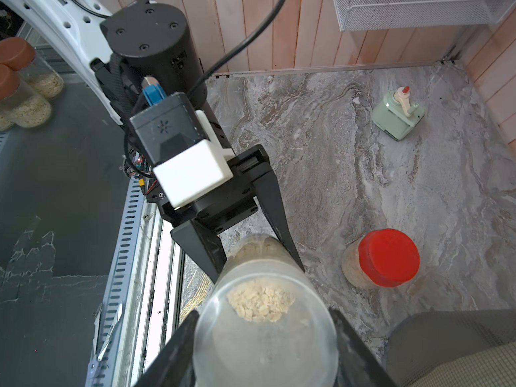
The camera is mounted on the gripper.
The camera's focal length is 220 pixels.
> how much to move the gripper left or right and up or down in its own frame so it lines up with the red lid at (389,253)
The gripper should go 15.8 centimeters to the right and 10.5 centimeters down.
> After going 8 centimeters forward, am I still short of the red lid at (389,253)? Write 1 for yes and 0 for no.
1
